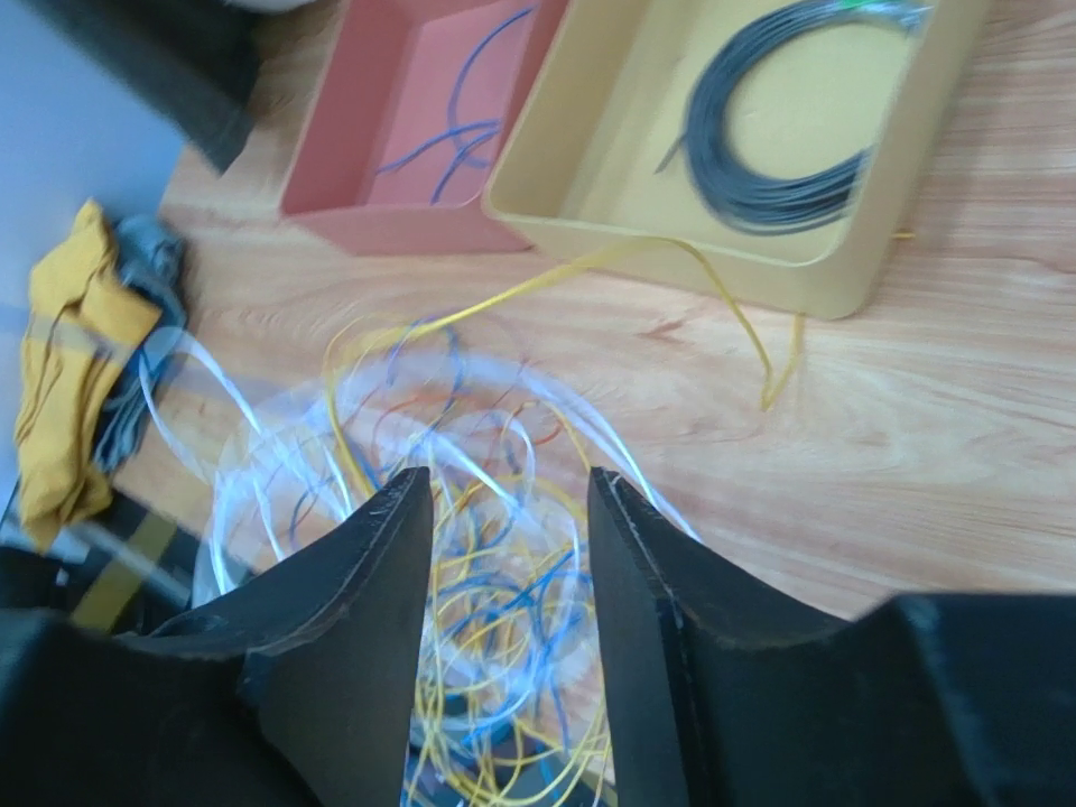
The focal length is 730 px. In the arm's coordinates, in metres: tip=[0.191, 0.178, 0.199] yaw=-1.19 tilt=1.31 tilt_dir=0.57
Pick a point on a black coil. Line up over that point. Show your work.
Black coil: at (764, 205)
Where the gripper would land: (770, 580)
Gap right in the picture ≈ 0.024 m
Gap up in the picture ≈ 0.164 m
Picture right, in the arm's axes = (cos(yaw), sin(yaw)) = (cos(-1.19), sin(-1.19)) = (0.372, -0.928)
Picture up, in the arm's axes = (-sin(yaw), cos(yaw)) = (0.928, 0.372)
Move = gap right × picture right + gap up × picture up = 0.024 × (0.372, -0.928) + 0.164 × (0.928, 0.372) = (0.161, 0.039) m
New position = tip + move = (0.191, 0.178) + (0.161, 0.039) = (0.352, 0.217) m
Length of the move = √(0.161² + 0.039²) = 0.166 m
Lined up before the move (within 0.02 m)? 0.166 ≥ 0.02, so no
